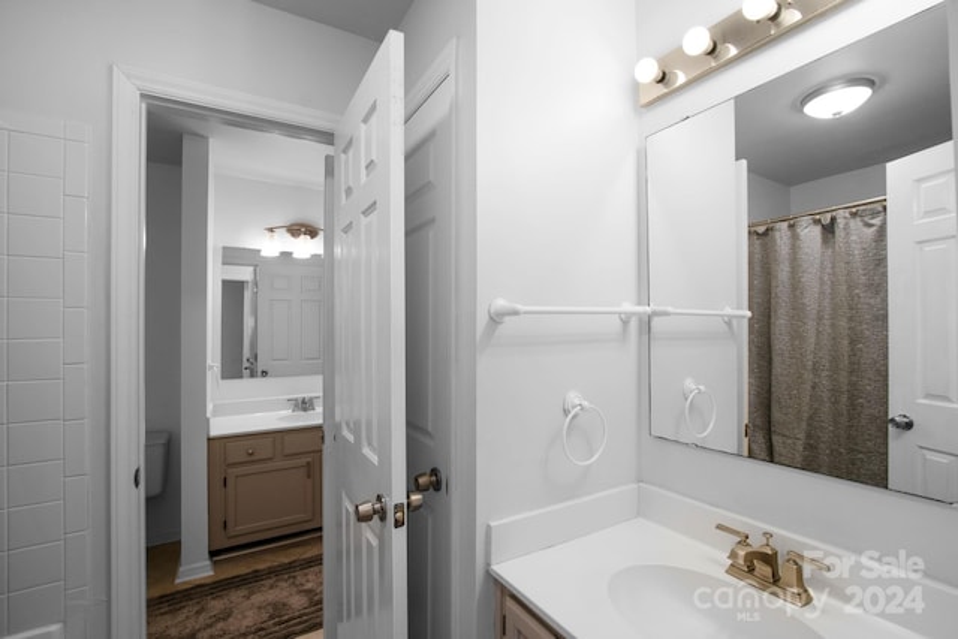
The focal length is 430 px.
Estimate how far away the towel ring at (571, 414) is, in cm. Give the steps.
Opposite edges: (578, 392), (578, 466)
Actual size ≈ 20.3 cm
Size in pixels = 466 - 392 = 74 px
Distance from the camera = focal length * actual size / size in pixels = 430 * 20.3 / 74 = 118.0 cm
